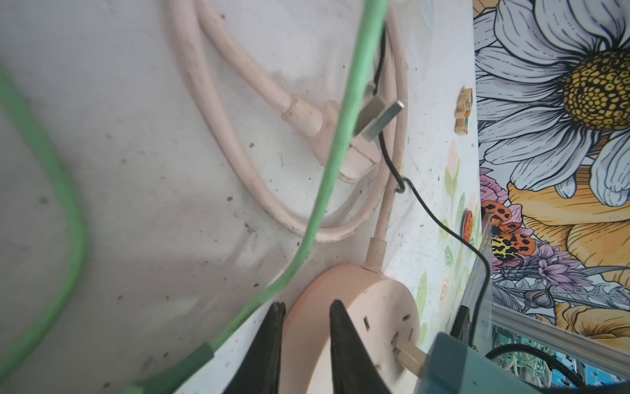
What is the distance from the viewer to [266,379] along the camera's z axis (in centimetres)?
6.1

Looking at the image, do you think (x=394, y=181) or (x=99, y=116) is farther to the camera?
(x=394, y=181)

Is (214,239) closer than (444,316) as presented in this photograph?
Yes

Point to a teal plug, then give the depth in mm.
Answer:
(453, 361), 109 mm

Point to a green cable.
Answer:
(340, 136)

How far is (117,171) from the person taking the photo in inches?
2.55

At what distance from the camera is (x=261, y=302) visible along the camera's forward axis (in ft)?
0.32

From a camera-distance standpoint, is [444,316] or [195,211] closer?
[195,211]

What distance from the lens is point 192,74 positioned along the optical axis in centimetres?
7.5

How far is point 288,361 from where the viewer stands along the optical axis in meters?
0.10

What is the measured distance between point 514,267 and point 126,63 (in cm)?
70.5

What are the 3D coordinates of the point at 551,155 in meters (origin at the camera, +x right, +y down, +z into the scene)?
(0.400, -0.052, 0.362)

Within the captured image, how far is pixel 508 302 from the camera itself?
1.815ft

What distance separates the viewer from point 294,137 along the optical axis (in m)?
0.10

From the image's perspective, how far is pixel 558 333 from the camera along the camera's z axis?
0.49 metres

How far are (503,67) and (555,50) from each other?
0.05 m

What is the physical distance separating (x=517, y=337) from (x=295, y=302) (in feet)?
2.45

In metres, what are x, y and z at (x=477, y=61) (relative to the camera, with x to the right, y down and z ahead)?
(0.281, -0.197, 0.363)

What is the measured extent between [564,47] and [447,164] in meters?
0.24
